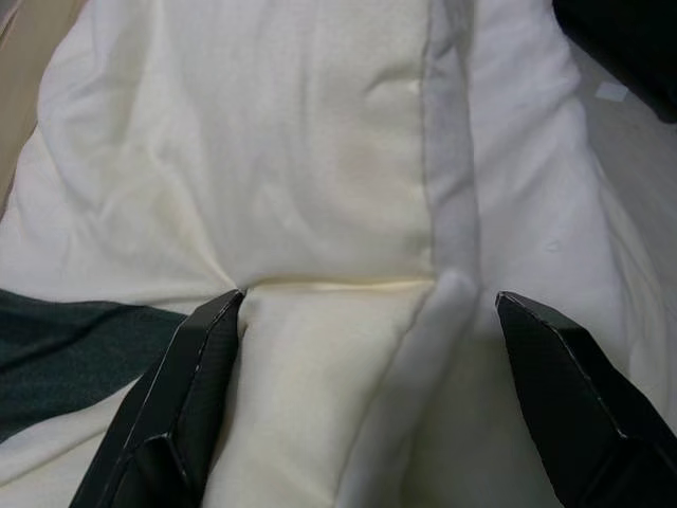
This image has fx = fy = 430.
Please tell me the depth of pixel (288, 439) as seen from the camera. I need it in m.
0.074 m
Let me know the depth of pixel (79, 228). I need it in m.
0.130 m
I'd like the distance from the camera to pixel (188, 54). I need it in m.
0.113 m
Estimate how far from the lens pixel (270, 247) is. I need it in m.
0.096 m
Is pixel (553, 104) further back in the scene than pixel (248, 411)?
yes
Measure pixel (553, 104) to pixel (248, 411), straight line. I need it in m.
0.122 m
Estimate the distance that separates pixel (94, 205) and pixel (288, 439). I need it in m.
0.099 m
